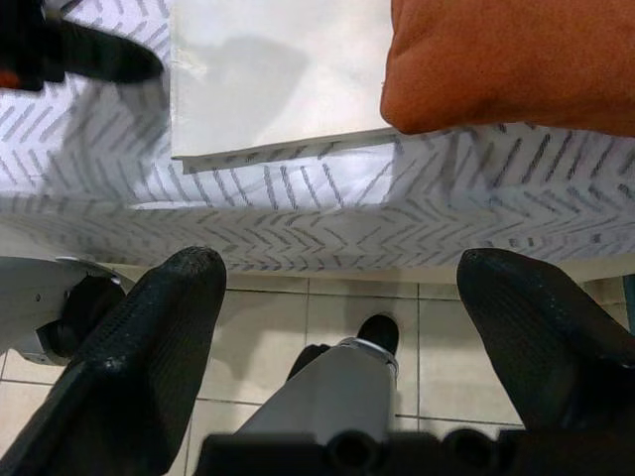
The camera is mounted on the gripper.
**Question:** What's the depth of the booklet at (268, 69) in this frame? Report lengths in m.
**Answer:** 0.273 meters

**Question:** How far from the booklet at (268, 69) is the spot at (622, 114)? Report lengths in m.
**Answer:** 0.204 meters

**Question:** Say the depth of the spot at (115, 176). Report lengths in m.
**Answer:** 0.287 meters

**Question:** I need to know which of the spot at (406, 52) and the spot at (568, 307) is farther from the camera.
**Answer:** The spot at (406, 52)

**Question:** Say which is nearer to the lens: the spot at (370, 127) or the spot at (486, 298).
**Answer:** The spot at (486, 298)

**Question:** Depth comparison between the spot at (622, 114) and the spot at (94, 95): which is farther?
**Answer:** The spot at (94, 95)

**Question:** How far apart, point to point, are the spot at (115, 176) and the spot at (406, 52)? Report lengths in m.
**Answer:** 0.221 meters

